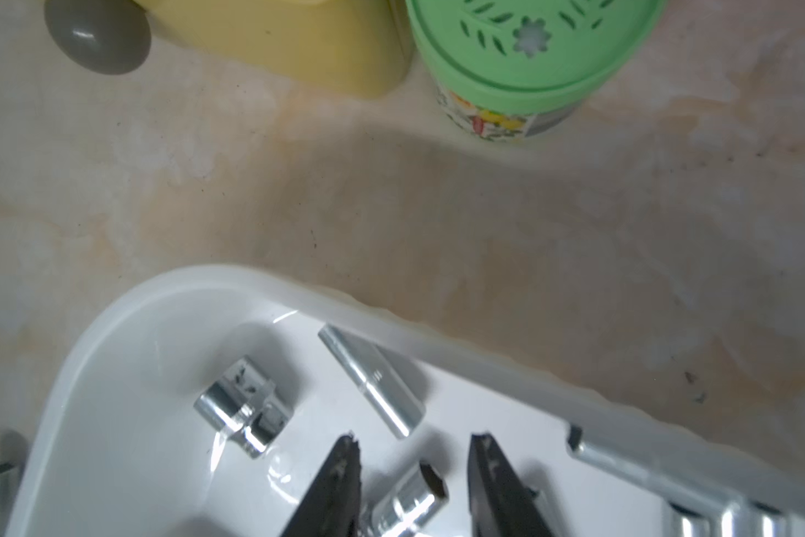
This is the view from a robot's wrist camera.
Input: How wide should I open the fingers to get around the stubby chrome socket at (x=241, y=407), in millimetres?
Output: Approx. 30 millimetres
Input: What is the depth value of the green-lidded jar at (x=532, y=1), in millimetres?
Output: Approx. 93 millimetres
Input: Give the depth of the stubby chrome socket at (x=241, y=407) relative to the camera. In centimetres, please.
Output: Approx. 13.9 centimetres
